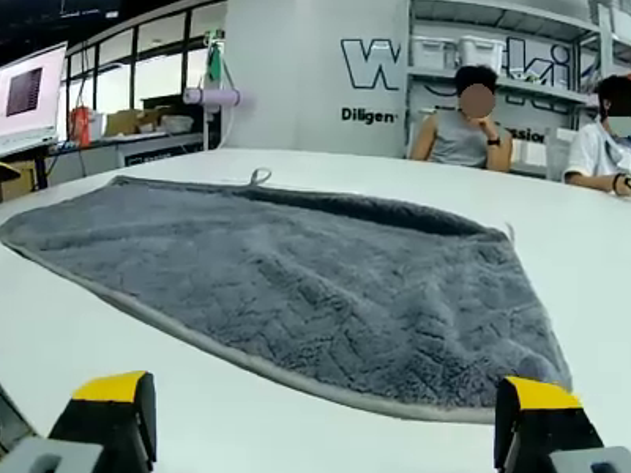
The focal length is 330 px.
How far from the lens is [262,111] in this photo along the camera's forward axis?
318.2cm

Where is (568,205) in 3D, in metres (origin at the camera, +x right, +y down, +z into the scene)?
(0.567, -0.063, 0.587)

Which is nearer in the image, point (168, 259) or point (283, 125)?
point (168, 259)

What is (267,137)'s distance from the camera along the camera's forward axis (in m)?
3.25

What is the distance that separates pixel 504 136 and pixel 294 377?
184.9 centimetres

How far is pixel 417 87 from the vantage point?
9.090 feet

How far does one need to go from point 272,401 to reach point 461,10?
3000 millimetres

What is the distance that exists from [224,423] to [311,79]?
11.234 feet

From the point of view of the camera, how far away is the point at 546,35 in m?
2.20

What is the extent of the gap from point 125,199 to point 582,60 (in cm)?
387.3

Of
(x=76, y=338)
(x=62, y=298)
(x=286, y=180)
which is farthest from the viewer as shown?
(x=286, y=180)

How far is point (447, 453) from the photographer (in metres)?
0.12

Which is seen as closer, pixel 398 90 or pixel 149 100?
pixel 398 90

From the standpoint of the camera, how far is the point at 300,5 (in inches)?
108.13

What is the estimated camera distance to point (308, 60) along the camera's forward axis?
3047 mm

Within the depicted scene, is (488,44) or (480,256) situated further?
(488,44)

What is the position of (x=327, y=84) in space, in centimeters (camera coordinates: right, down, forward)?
(11.1, -153.7, 311.4)

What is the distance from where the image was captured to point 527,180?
85.2 cm

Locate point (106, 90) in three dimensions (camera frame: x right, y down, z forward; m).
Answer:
(-3.334, -2.251, 4.127)

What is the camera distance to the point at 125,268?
0.921 ft

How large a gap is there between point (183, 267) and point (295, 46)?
3220 millimetres

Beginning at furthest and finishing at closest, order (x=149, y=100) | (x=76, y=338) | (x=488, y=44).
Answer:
1. (x=149, y=100)
2. (x=488, y=44)
3. (x=76, y=338)

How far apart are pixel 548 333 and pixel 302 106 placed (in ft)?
11.01
